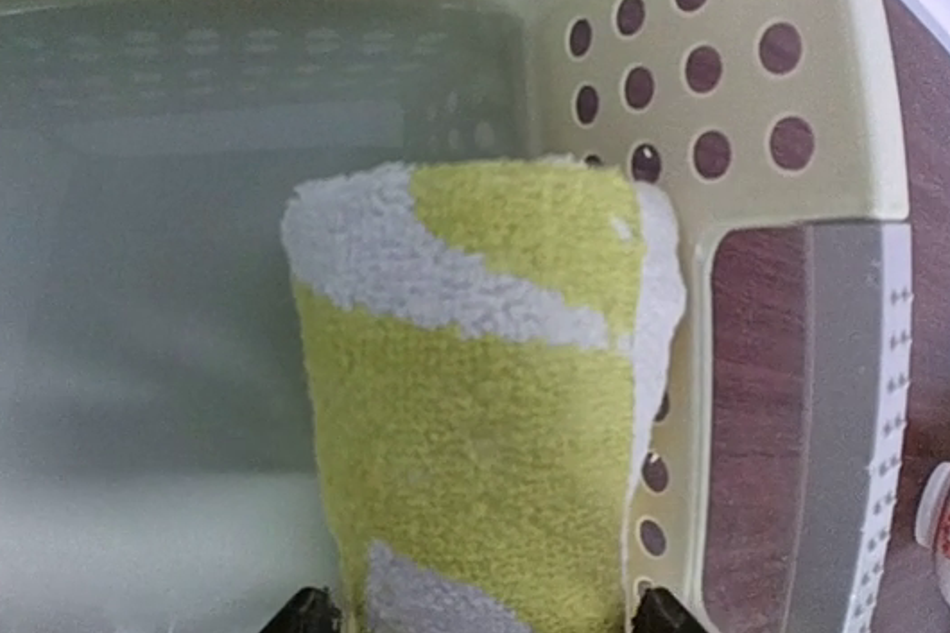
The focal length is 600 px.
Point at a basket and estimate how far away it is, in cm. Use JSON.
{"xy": [135, 49], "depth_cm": 9.7}
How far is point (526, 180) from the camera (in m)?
0.074
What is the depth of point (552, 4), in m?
0.120
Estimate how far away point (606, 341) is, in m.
0.078
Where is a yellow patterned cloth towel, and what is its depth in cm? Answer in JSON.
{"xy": [490, 305], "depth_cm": 7.4}
